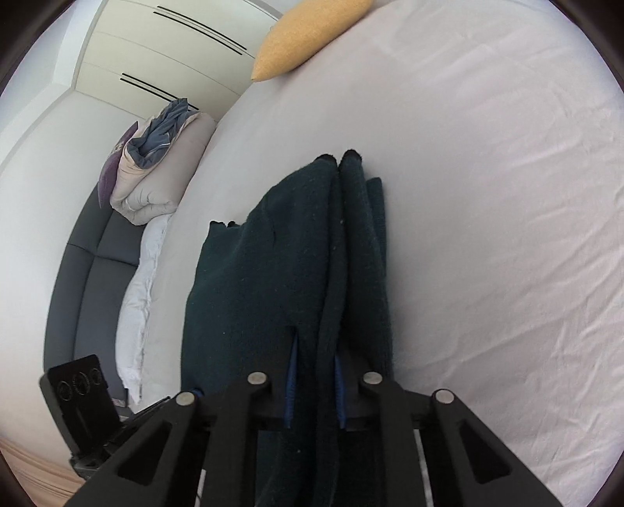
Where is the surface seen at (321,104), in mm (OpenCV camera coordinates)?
(12, -231, 276)

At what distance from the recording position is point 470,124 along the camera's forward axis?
11.2cm

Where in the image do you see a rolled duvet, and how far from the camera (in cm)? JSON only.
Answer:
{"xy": [155, 171], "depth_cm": 95.3}

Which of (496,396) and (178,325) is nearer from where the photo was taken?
(496,396)

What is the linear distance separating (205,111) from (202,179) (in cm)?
170.8

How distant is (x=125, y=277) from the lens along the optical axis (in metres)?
1.21

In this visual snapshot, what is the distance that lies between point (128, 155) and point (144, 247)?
0.56m

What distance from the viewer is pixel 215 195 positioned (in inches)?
20.29

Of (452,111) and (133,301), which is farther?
(133,301)

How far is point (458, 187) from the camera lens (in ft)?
0.37

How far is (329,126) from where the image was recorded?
0.24m

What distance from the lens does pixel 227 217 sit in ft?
1.27

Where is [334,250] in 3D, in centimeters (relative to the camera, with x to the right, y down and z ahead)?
(1.1, -1.0, 12.4)

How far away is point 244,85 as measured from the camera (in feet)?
5.30

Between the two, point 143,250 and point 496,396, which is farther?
point 143,250

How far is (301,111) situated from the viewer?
0.32m

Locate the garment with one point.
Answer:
[272, 273]

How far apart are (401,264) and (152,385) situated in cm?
80.6

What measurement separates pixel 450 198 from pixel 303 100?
0.34m

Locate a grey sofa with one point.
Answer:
[85,281]
